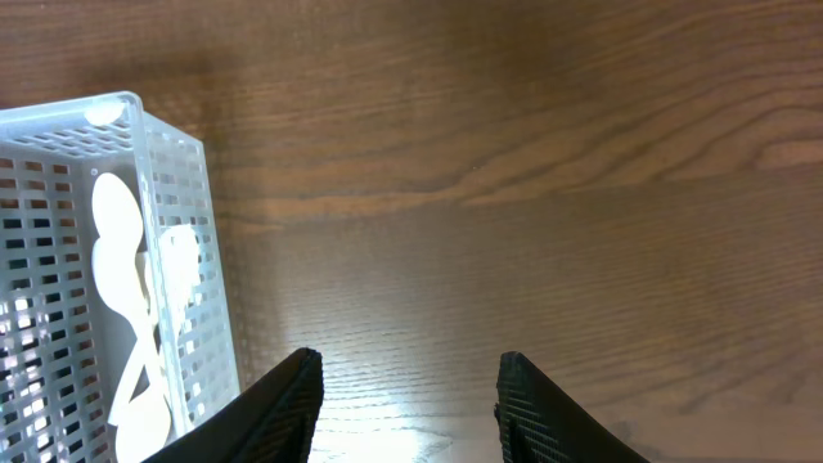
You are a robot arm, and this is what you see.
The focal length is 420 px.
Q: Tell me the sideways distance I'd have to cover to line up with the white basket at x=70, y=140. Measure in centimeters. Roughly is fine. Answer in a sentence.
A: The TCP must translate sideways to align with the white basket at x=70, y=140, by 23cm to the left.
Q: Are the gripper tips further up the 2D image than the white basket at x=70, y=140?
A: No.
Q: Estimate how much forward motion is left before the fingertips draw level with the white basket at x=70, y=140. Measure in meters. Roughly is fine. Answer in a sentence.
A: For the fingertips to be even with the white basket at x=70, y=140, the arm must advance 0.20m.
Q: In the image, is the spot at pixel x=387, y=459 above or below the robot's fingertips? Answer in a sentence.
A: In the image, the spot at pixel x=387, y=459 is below the robot's fingertips.
